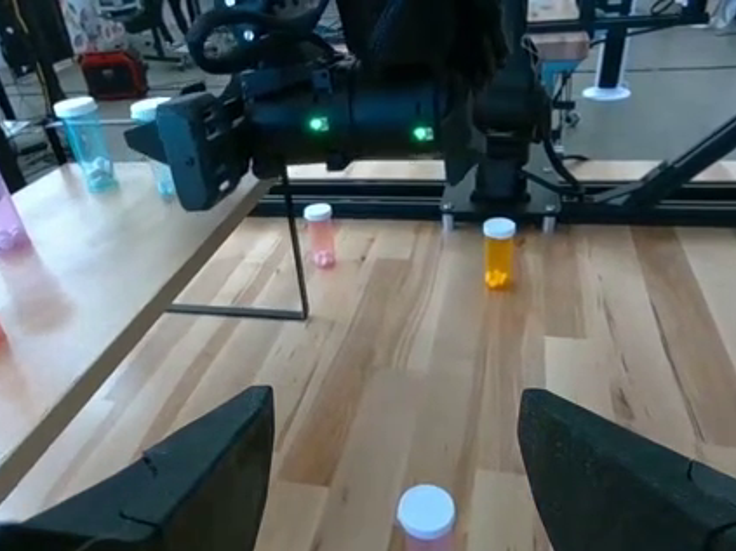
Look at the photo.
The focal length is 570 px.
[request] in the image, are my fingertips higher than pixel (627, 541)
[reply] yes
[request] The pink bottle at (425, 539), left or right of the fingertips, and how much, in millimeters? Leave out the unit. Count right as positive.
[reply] +22
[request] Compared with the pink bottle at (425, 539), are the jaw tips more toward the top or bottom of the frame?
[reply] top
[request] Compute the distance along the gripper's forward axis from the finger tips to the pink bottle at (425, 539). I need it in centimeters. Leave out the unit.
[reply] 11.8
